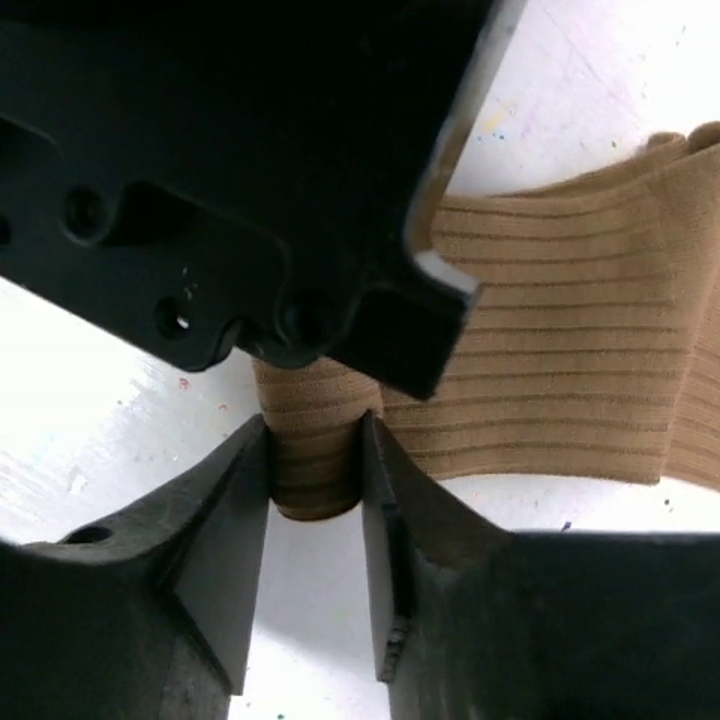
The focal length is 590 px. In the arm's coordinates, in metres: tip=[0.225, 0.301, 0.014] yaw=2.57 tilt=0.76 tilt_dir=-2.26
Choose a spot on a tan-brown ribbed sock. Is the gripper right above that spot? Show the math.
Tan-brown ribbed sock: pixel (632, 345)
Going straight down, the gripper lands at: (315, 430)
Offset right in the image ≈ 0.083 m
Offset up in the image ≈ 0.021 m
Image right, in the arm's axes = (cos(yaw), sin(yaw)) = (cos(2.57), sin(2.57)) = (-0.841, 0.541)
Image up, in the arm's axes = (-sin(yaw), cos(yaw)) = (-0.541, -0.841)
Move = offset right · image right + offset up · image up = 0.083 · (-0.841, 0.541) + 0.021 · (-0.541, -0.841) = (-0.081, 0.027) m
New position = tip + move = (0.225, 0.301) + (-0.081, 0.027) = (0.144, 0.328) m
Distance to move = √((-0.081)² + 0.027²) = 0.085 m
Lined up (within 0.02 m)? 0.085 ≥ 0.02, so no
